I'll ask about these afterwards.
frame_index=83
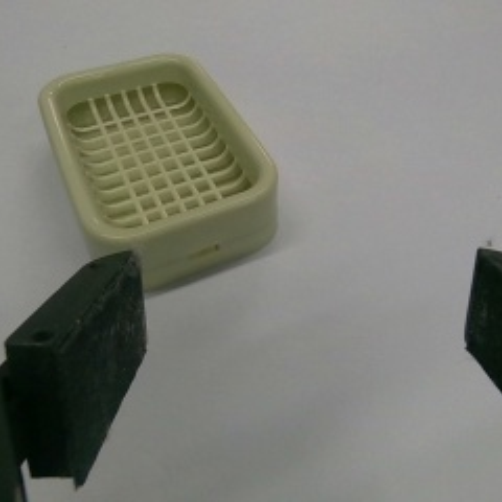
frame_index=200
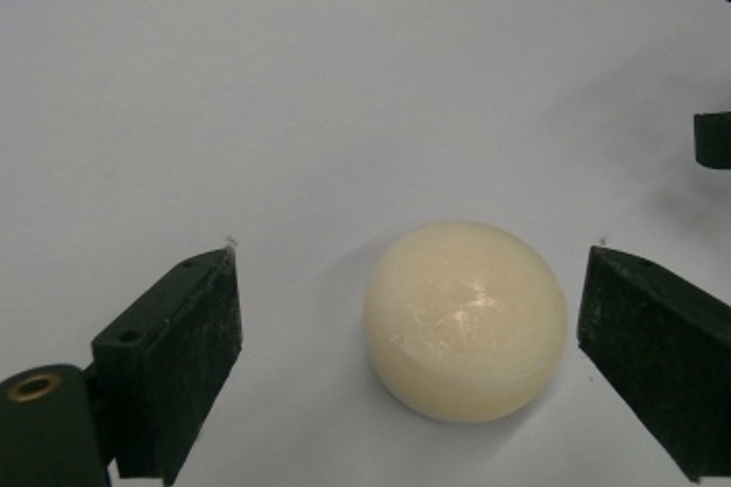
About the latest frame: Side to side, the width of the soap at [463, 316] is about sixty-four millimetres.
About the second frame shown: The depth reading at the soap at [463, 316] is one hundred thirty-eight millimetres.
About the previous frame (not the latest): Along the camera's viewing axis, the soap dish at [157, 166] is two hundred fifteen millimetres out.
